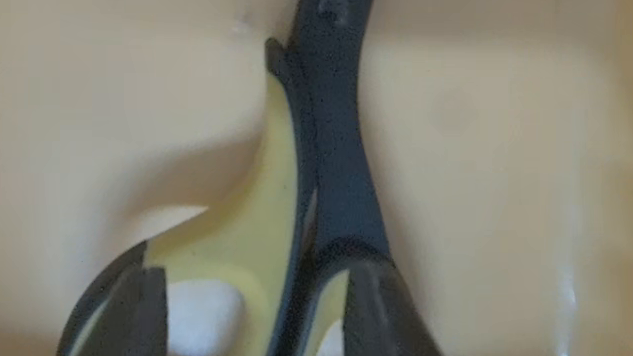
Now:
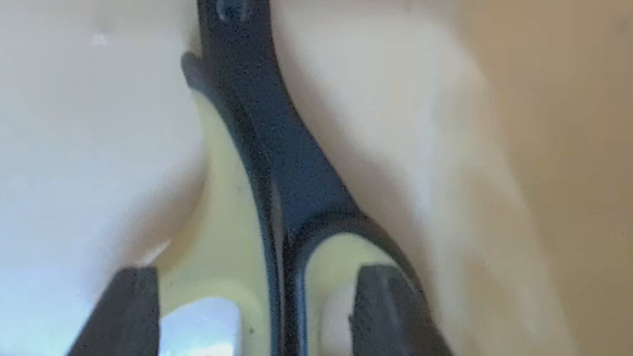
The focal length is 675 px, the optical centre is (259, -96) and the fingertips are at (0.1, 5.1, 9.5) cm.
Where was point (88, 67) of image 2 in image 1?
[209, 59]
